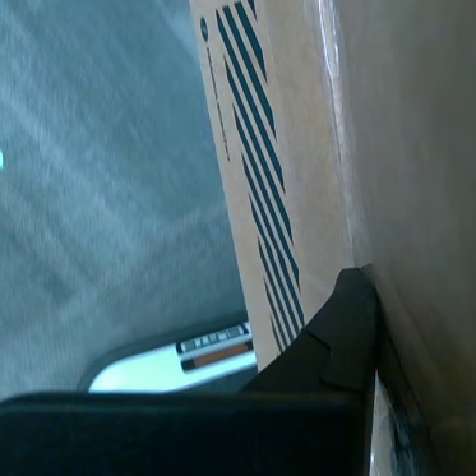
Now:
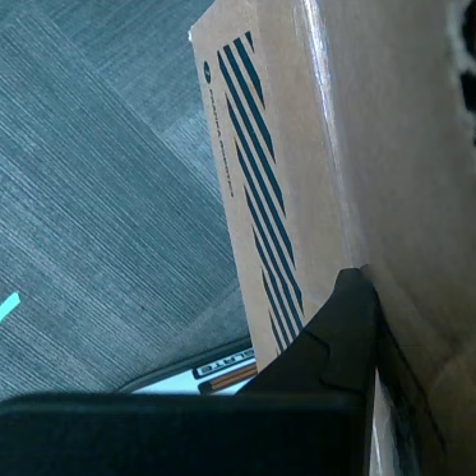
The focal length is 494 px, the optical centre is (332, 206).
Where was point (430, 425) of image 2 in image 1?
on the gripper
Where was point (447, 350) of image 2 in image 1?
on the gripper
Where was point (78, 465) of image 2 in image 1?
on the gripper
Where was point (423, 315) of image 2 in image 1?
on the gripper
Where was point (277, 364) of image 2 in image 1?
on the gripper
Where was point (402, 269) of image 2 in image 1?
on the gripper
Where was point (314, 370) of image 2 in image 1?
on the gripper
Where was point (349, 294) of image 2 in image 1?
on the gripper
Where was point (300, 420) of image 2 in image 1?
on the gripper
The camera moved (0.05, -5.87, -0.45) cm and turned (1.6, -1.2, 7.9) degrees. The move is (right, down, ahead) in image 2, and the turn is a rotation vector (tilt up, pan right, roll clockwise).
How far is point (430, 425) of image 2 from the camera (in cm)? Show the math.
Match in image 1: it moves with the camera, so can't triangulate
Depth ~ 6.7 cm
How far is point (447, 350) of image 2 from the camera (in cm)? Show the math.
Match in image 1: it moves with the camera, so can't triangulate
Depth ~ 6.5 cm
